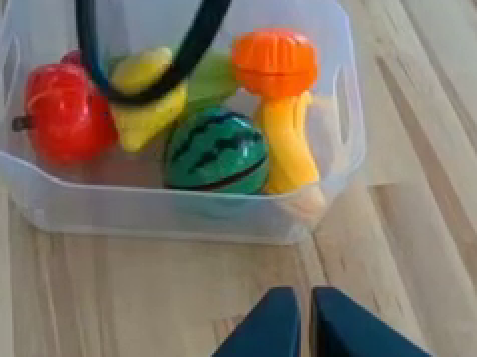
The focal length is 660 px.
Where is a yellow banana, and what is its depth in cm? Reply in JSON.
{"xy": [141, 121], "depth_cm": 36.8}
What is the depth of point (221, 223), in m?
0.36
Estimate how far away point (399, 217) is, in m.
0.42
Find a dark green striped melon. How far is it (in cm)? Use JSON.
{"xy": [217, 149], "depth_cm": 36.0}
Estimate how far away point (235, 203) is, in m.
0.34
